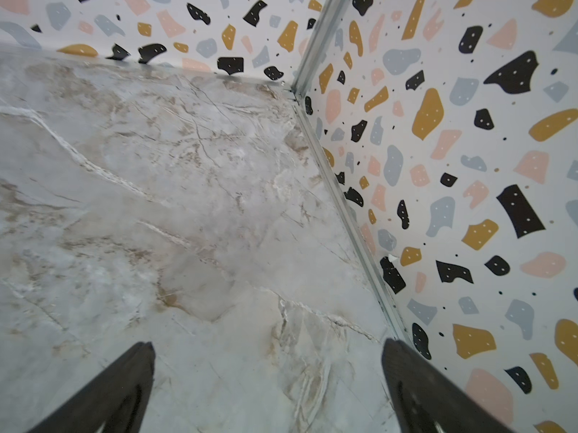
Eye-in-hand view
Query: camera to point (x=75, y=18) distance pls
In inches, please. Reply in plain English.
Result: From the viewpoint of this photo, point (x=75, y=18) is 13.4 in away.
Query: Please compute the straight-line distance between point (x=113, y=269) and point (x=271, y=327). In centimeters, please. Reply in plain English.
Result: A string stretched from point (x=113, y=269) to point (x=271, y=327) would measure 18.7 cm.
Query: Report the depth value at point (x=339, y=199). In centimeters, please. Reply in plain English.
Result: Looking through the camera, point (x=339, y=199) is about 45.0 cm away.
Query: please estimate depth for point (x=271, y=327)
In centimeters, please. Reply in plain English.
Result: The camera sees point (x=271, y=327) at a depth of 28.9 cm.
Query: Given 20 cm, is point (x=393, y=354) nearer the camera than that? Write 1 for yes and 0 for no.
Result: 1
